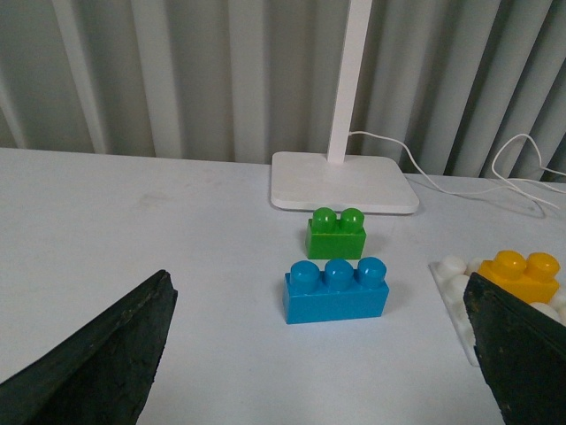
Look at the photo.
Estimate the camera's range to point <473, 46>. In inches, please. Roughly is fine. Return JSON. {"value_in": 21}
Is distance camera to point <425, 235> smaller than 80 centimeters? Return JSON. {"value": true}
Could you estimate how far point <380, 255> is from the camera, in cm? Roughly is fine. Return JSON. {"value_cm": 44}
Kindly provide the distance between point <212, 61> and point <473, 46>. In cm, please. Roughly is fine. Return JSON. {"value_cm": 42}
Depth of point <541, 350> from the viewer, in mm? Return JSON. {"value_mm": 72}
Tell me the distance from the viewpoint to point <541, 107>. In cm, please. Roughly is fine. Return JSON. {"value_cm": 57}
